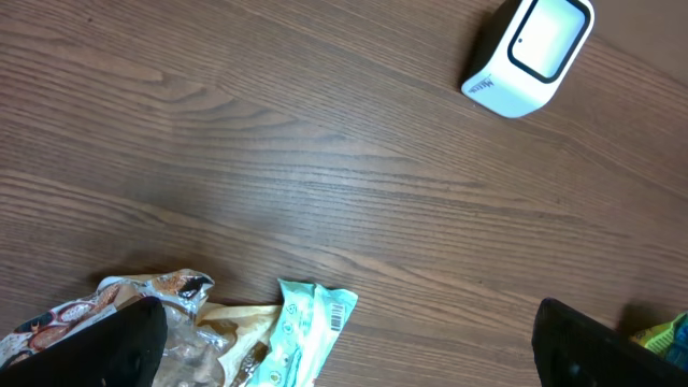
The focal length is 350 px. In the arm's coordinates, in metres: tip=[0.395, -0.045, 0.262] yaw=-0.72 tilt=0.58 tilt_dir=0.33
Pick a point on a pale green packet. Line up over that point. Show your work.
Pale green packet: pixel (316, 310)
Where the gripper would land: (262, 236)
Offset right in the picture ≈ 0.047 m
Offset up in the picture ≈ -0.066 m
Picture right, in the arm's axes = (cos(yaw), sin(yaw)) = (cos(-0.72), sin(-0.72)) = (0.752, -0.659)
Picture up, in the arm's axes = (-sin(yaw), cos(yaw)) = (0.659, 0.752)
Move = offset right × picture right + offset up × picture up = 0.047 × (0.752, -0.659) + (-0.066) × (0.659, 0.752) = (-0.008, -0.081) m
Goal = tip + move = (0.395, -0.045) + (-0.008, -0.081) = (0.387, -0.126) m
Length of the move = √((-0.008)² + (-0.081)²) = 0.081 m
Already lined up (within 0.02 m)? 0.081 ≥ 0.02, so no
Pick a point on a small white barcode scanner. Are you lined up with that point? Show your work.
Small white barcode scanner: pixel (535, 31)
Where the gripper would land: (262, 236)
Offset right in the picture ≈ 0.269 m
Offset up in the picture ≈ 0.217 m
Picture right, in the arm's axes = (cos(yaw), sin(yaw)) = (cos(-0.72), sin(-0.72)) = (0.752, -0.659)
Picture up, in the arm's axes = (-sin(yaw), cos(yaw)) = (0.659, 0.752)
Move = offset right × picture right + offset up × picture up = 0.269 × (0.752, -0.659) + 0.217 × (0.659, 0.752) = (0.345, -0.014) m
Goal = tip + move = (0.395, -0.045) + (0.345, -0.014) = (0.740, -0.059) m
Length of the move = √(0.345² + (-0.014)²) = 0.345 m
Lined up (within 0.02 m)? 0.345 ≥ 0.02, so no
